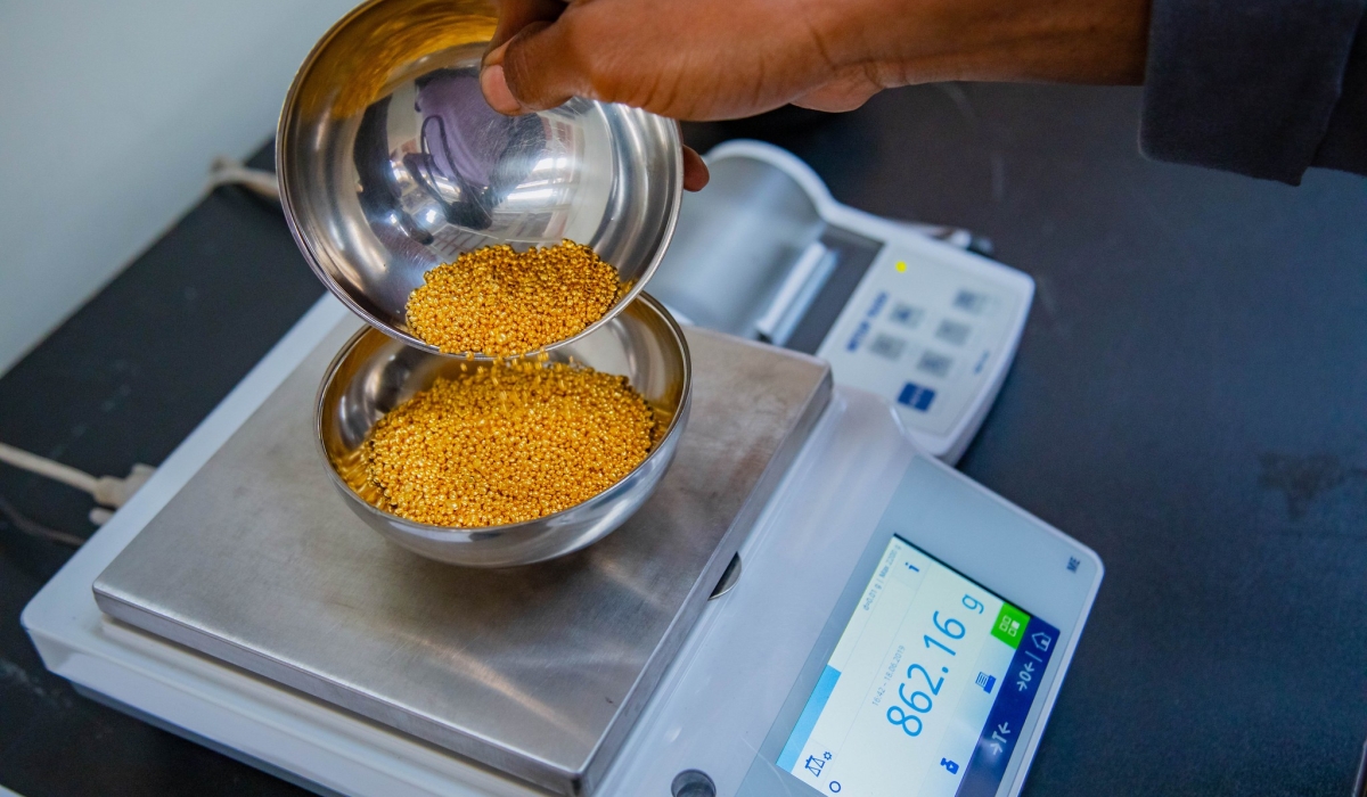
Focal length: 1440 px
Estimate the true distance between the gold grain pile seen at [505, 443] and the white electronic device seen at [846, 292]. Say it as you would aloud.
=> twenty centimetres
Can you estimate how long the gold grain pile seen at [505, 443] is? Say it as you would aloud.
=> nine centimetres
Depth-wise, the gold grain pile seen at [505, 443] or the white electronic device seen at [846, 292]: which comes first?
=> the gold grain pile
